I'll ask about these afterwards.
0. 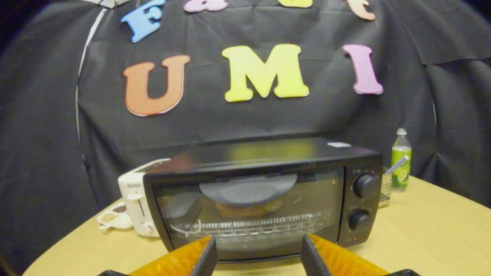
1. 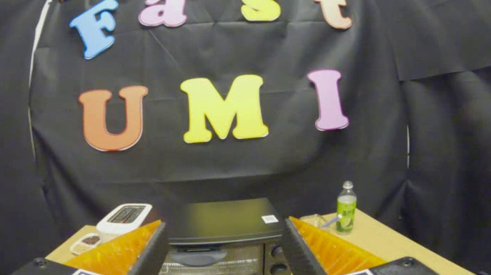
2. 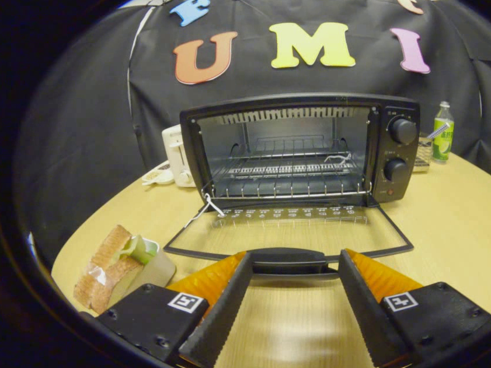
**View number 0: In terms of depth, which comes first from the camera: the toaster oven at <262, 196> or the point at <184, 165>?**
The toaster oven at <262, 196> is in front.

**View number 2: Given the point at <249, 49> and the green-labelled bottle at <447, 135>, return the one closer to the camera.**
That would be the green-labelled bottle at <447, 135>.

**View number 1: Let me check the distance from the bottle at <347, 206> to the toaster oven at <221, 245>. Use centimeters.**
About 40.5 cm, straight-line.

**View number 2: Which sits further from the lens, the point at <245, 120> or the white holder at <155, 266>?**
That would be the point at <245, 120>.

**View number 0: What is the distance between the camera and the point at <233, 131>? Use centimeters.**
I'd say 75.0 cm.

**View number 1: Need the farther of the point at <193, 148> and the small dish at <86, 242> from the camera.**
The point at <193, 148>, I'd say.

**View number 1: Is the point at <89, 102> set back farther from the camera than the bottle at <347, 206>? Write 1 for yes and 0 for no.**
1

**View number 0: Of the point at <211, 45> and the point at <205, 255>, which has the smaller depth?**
The point at <205, 255> sits closer.

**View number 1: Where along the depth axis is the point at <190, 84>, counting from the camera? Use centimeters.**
It's 92.4 cm away.

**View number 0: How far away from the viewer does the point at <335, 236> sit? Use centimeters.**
About 23.2 cm from the camera.

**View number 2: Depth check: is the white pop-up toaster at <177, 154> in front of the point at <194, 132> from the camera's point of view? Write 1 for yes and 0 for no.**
0

